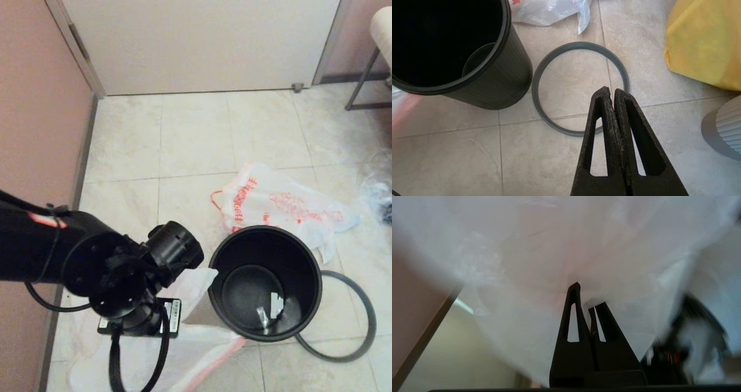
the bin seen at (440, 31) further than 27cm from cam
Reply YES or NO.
YES.
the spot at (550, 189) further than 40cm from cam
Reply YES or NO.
YES.
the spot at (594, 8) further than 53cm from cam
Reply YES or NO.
YES.
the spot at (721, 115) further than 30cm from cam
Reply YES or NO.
YES.
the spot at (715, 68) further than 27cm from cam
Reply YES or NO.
YES.
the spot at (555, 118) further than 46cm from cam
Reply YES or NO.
YES.
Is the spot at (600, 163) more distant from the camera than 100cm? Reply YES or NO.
NO.
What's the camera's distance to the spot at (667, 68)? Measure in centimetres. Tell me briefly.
Looks like 66.9cm.
